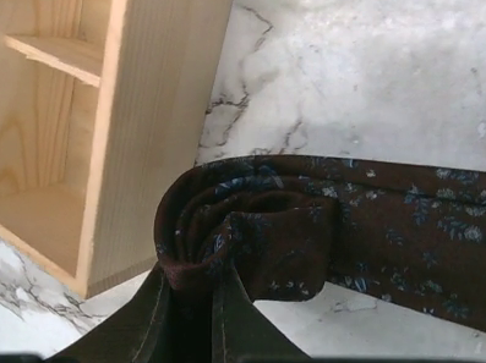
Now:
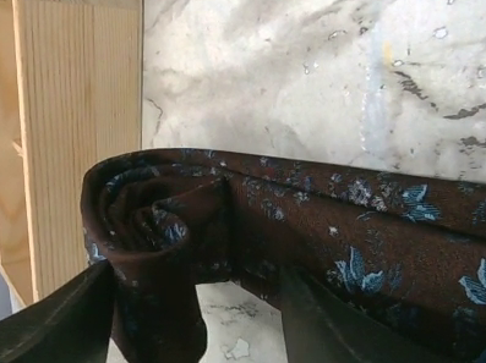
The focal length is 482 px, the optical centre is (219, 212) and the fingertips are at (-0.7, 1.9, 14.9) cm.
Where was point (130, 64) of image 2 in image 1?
out of view
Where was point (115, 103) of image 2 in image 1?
[210, 6]
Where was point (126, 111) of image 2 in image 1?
[216, 19]
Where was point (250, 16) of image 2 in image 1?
out of view
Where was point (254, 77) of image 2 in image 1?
[467, 8]
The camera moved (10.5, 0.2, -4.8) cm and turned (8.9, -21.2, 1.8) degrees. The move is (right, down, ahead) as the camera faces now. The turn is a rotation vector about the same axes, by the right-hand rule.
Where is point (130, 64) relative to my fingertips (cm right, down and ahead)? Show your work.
Match in image 1: out of view, so can't triangulate
Depth: about 21.4 cm
Right of the camera = (x - centre x) * depth / focal length = (130 - 219) * 21.4 / 482 = -4.0 cm
Down from the camera = (y - centre y) * depth / focal length = (64 - 212) * 21.4 / 482 = -6.6 cm
Offset = (right, down, depth) - fingertips = (-4.0, -6.6, 21.4) - (-0.7, 1.9, 14.9) = (-3.3, -8.5, 6.5) cm
If I closed now, would that point be between the fingertips? no
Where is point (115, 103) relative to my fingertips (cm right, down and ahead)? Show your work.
Match in image 1: (210, 6)
Lens distortion: small
Corrected for the turn = (210, 6) rotated by (-8.9, 21.2, -1.8) degrees = (386, 78)
Shift in x = 386 - 115 = 271 px
Pixels from centre = 386 - 219 = 167 px
Depth = (focal length * move right - pixels from centre * move ahead) / shift = (482 * 10.5 - 167 * (-4.8)) / 271 = (5061 - (-801.6)) / 271 = 5862.6 / 271 = 21.6 cm
Right of the camera = (x - centre x) * depth / focal length = (115 - 219) * 21.6 / 482 = -4.7 cm
Down from the camera = (y - centre y) * depth / focal length = (103 - 212) * 21.6 / 482 = -4.9 cm
Offset = (right, down, depth) - fingertips = (-4.7, -4.9, 21.6) - (-0.7, 1.9, 14.9) = (-4.0, -6.8, 6.7) cm
If I closed now, would that point be between the fingertips? no
